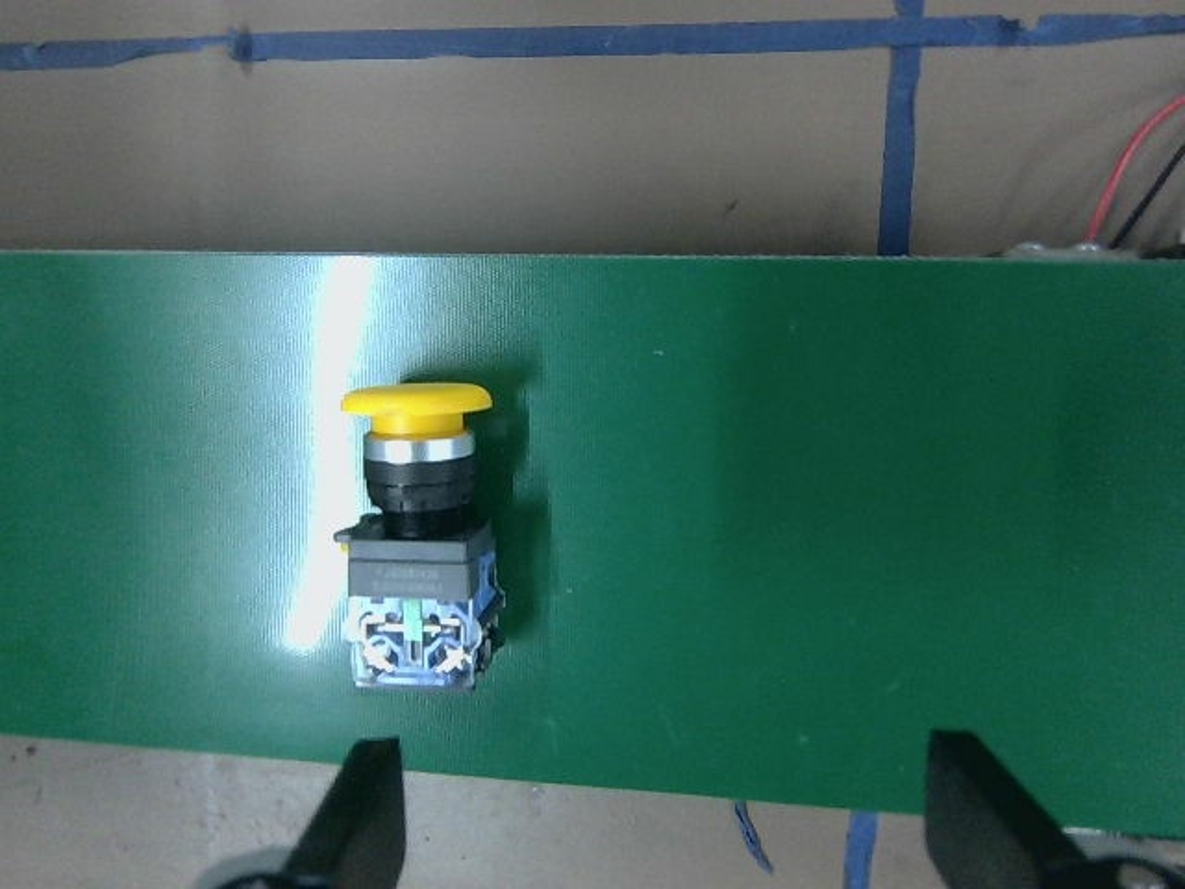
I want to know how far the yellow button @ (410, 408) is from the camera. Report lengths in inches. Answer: 8.8
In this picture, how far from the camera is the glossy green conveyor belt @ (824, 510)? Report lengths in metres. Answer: 0.235
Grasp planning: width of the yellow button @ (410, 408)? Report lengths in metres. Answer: 0.014
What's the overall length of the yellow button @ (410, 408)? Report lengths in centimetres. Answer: 3.7
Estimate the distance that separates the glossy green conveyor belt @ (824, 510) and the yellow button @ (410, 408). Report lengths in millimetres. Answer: 115
